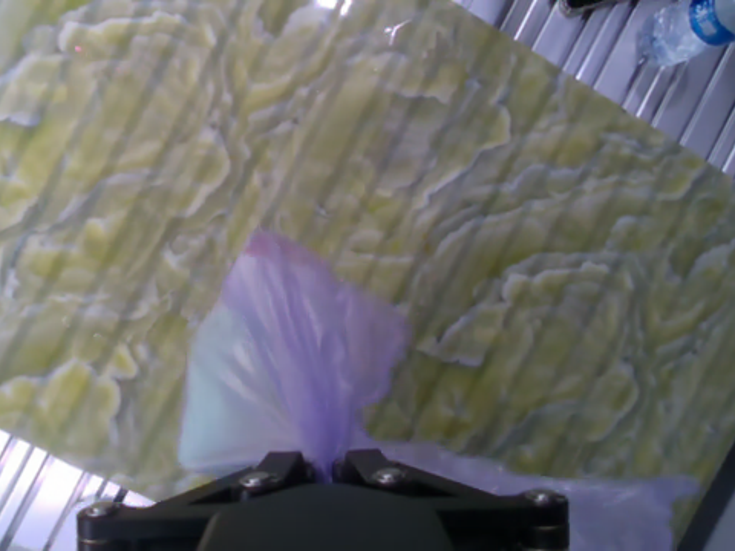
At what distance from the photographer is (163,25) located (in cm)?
66.9

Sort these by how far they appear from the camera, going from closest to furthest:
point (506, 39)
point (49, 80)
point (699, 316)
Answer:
point (49, 80) → point (506, 39) → point (699, 316)

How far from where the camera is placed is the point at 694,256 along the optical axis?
2.610 ft

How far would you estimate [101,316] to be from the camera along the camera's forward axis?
68.3 cm

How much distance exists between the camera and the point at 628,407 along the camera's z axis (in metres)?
0.796

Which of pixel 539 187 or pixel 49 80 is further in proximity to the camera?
pixel 539 187

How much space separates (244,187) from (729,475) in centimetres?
64.9

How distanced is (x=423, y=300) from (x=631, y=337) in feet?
0.797

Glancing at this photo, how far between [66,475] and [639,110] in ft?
2.344

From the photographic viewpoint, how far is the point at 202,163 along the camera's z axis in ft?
2.256

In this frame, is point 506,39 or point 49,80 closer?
point 49,80

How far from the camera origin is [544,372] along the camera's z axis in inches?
30.48

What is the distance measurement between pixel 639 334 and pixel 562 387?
10.6cm

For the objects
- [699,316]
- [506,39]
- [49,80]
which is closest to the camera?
[49,80]

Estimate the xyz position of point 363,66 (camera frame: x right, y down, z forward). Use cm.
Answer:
(-0.4, -21.4, 70.9)

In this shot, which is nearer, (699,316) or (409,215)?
(409,215)

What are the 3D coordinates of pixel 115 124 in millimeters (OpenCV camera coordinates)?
(-247, -148, 669)

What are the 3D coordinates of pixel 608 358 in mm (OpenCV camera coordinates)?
(268, 93, 787)

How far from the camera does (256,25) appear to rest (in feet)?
2.250

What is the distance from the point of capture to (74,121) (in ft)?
2.172

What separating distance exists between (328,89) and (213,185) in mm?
153

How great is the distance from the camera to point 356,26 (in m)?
0.704

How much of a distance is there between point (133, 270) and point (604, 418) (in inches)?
21.11
